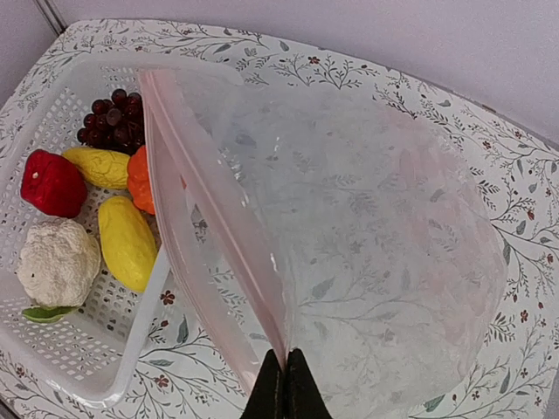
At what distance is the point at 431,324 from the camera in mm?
291

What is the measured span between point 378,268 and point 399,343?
0.09 metres

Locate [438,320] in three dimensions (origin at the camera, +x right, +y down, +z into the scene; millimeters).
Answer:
(180, 129, 292)

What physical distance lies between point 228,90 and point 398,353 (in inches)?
12.93

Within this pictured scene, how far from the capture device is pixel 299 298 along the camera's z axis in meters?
0.30

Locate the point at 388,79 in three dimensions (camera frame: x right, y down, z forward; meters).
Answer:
(0.165, -0.197, 0.410)

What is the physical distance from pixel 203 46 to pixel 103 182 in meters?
0.28

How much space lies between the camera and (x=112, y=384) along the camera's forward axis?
17.8cm

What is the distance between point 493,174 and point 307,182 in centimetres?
27.8

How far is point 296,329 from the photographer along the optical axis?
29.3 centimetres

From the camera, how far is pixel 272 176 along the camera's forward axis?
35.2 centimetres

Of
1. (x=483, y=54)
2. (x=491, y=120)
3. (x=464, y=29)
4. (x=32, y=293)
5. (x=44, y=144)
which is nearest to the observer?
(x=32, y=293)

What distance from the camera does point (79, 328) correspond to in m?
0.28

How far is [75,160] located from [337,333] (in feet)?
1.20

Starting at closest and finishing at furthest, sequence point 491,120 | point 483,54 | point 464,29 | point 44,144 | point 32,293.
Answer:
point 32,293, point 44,144, point 464,29, point 483,54, point 491,120

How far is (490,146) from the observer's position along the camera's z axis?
372mm

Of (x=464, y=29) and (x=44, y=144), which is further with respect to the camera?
(x=464, y=29)

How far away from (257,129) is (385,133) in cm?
17.1

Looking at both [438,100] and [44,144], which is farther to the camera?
[438,100]

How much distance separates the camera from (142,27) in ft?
1.53

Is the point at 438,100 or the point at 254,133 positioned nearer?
the point at 254,133

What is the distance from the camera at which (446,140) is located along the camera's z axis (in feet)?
1.22

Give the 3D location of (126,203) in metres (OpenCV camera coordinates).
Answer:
(-0.162, -0.005, 0.284)
